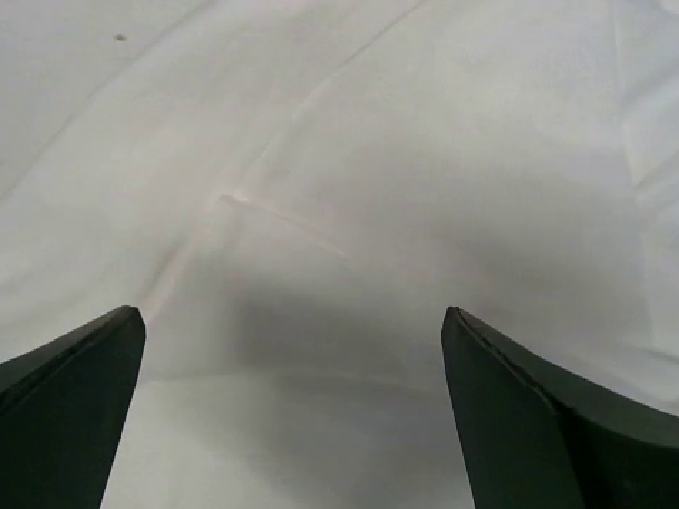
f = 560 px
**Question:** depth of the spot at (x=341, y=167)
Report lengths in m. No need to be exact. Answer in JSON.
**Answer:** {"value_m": 0.21}

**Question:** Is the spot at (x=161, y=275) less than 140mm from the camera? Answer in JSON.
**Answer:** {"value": false}

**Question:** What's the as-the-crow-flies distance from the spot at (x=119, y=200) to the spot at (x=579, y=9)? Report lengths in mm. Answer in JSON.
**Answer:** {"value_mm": 186}

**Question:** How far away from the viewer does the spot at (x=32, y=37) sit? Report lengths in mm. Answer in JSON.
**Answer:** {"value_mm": 226}

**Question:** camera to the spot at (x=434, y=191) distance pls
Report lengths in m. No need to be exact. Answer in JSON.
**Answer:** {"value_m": 0.20}

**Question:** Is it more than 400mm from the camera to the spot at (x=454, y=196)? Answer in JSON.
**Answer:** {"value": false}

